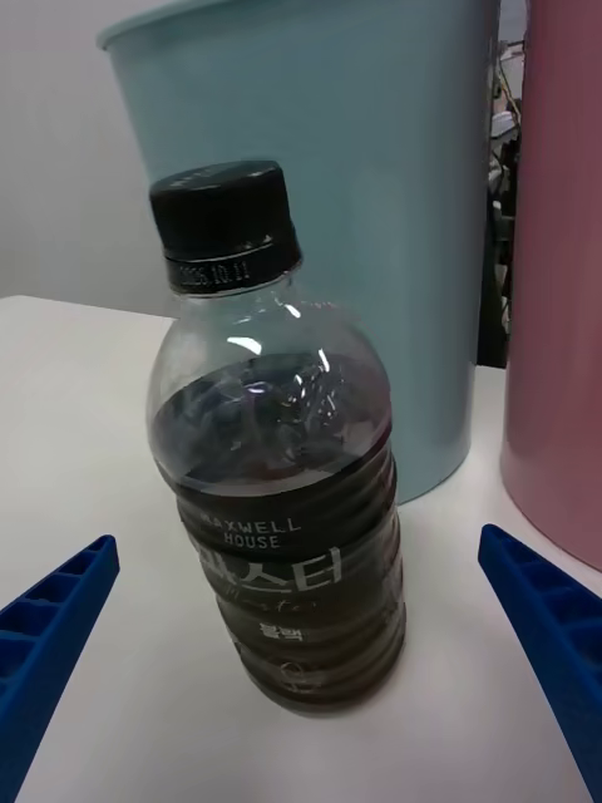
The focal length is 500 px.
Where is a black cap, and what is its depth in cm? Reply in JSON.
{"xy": [210, 230], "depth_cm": 9.9}
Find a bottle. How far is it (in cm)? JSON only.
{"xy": [272, 436], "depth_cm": 11.1}
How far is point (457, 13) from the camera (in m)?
0.151
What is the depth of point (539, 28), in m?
0.148
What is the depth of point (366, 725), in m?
0.177
